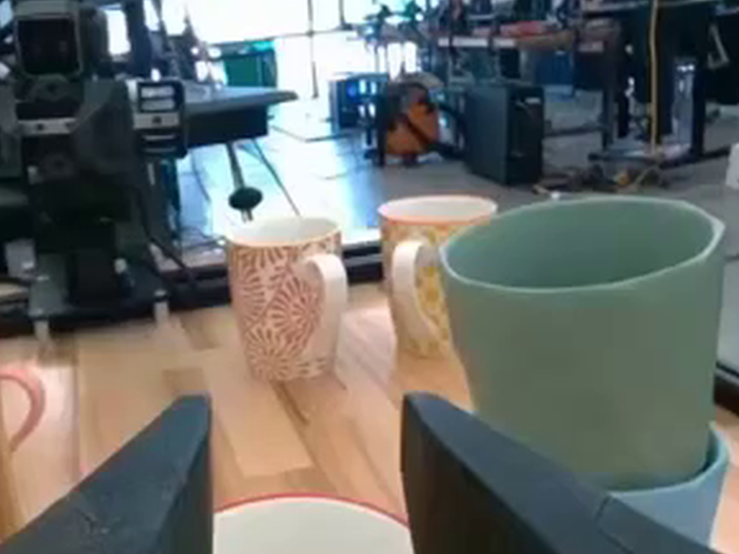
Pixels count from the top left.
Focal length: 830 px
[INFO] camera distance the spot at pixel (599,209) minus the spot at pixel (688,270): 6.3 cm
[INFO] the spot at pixel (67,219) vs the spot at pixel (406,93) farther: the spot at pixel (406,93)
[INFO] depth to the spot at pixel (563,219): 32.5 cm
